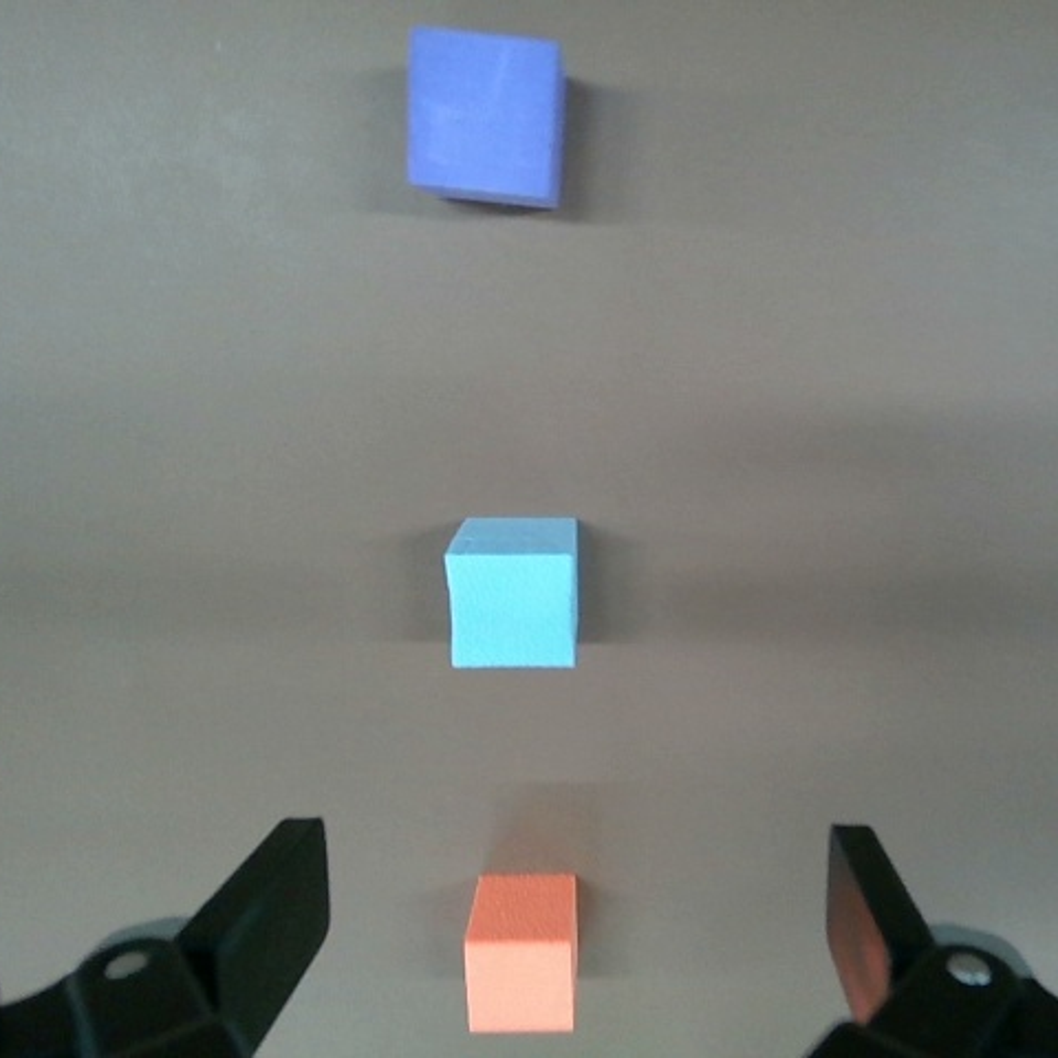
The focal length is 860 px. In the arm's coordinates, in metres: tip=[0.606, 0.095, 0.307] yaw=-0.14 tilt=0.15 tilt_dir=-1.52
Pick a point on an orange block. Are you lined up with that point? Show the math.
Orange block: at (521, 951)
Going straight down, the gripper lands at: (599, 495)
Offset right in the picture ≈ -0.051 m
Offset up in the picture ≈ -0.251 m
Picture right, in the arm's axes = (cos(yaw), sin(yaw)) = (cos(-0.14), sin(-0.14)) = (0.990, -0.140)
Picture up, in the arm's axes = (-sin(yaw), cos(yaw)) = (0.140, 0.990)
Move = offset right * picture right + offset up * picture up = -0.051 * (0.990, -0.140) + (-0.251) * (0.140, 0.990) = (-0.086, -0.241) m
Goal = tip + move = (0.606, 0.095) + (-0.086, -0.241) = (0.520, -0.146) m
Distance to move = sqrt((-0.086)^2 + (-0.241)^2) = 0.256 m
Lined up (within 0.02 m)? 0.256 >= 0.02, so no
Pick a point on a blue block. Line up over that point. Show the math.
Blue block: at (514, 591)
Going straight down, the gripper lands at: (599, 495)
Offset right in the picture ≈ -0.038 m
Offset up in the picture ≈ -0.025 m
Picture right, in the arm's axes = (cos(yaw), sin(yaw)) = (cos(-0.14), sin(-0.14)) = (0.990, -0.140)
Picture up, in the arm's axes = (-sin(yaw), cos(yaw)) = (0.140, 0.990)
Move = offset right * picture right + offset up * picture up = -0.038 * (0.990, -0.140) + (-0.025) * (0.140, 0.990) = (-0.041, -0.019) m
Goal = tip + move = (0.606, 0.095) + (-0.041, -0.019) = (0.565, 0.076) m
Distance to move = sqrt((-0.041)^2 + (-0.019)^2) = 0.045 m
Lined up to begin with (within 0.02 m)? 0.045 >= 0.02, so no
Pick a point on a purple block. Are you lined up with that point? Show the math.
Purple block: at (488, 115)
Going straight down, the gripper lands at: (599, 495)
Offset right in the picture ≈ -0.041 m
Offset up in the picture ≈ 0.177 m
Picture right, in the arm's axes = (cos(yaw), sin(yaw)) = (cos(-0.14), sin(-0.14)) = (0.990, -0.140)
Picture up, in the arm's axes = (-sin(yaw), cos(yaw)) = (0.140, 0.990)
Move = offset right * picture right + offset up * picture up = -0.041 * (0.990, -0.140) + 0.177 * (0.140, 0.990) = (-0.016, 0.181) m
Goal = tip + move = (0.606, 0.095) + (-0.016, 0.181) = (0.590, 0.276) m
Distance to move = sqrt((-0.016)^2 + 0.181^2) = 0.182 m
Lined up (within 0.02 m)? 0.182 >= 0.02, so no
